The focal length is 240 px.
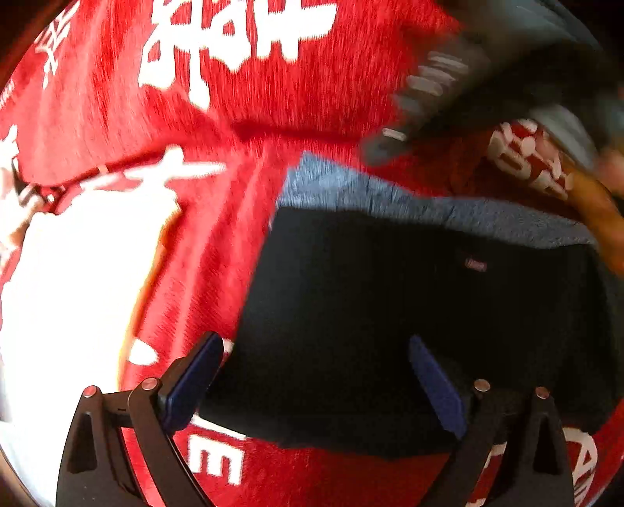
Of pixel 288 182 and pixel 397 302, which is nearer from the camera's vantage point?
pixel 397 302

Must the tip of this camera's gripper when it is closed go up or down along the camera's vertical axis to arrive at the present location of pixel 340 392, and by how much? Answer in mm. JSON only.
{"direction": "down", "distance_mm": 29}

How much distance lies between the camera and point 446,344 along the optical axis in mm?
117

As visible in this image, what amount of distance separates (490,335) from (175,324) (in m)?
0.209

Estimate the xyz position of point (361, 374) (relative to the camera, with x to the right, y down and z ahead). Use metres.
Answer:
(0.025, 0.055, 0.112)

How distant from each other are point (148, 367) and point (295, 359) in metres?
0.106

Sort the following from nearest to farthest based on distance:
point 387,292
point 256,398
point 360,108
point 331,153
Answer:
point 256,398 < point 387,292 < point 360,108 < point 331,153

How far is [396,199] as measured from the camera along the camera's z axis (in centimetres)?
15.7

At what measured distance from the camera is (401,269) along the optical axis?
13.9cm

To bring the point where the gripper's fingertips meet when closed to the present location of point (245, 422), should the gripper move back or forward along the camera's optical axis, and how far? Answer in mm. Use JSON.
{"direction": "back", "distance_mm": 27}

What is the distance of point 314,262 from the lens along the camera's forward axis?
0.142 metres

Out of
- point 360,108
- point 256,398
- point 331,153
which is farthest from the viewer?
point 331,153

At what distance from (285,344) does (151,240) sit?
14.0 cm

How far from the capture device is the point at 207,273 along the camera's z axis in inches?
6.25

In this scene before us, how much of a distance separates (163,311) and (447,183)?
0.810 feet

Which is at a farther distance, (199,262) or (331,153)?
(331,153)

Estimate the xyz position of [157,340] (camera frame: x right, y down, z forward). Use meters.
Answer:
(-0.108, 0.051, 0.135)

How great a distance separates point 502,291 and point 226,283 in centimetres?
19.8

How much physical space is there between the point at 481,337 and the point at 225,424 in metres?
0.160

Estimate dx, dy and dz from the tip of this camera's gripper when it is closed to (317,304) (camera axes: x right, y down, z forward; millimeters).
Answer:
(2, -13, 1)

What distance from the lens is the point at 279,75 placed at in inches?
5.69

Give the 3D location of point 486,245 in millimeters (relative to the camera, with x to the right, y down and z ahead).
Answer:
(132, -15, 149)

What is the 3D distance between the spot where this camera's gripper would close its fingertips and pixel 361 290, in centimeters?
3.5

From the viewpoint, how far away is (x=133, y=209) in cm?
18.6

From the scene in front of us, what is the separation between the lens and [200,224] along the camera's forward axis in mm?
183

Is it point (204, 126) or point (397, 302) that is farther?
point (204, 126)

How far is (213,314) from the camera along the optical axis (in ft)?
0.474
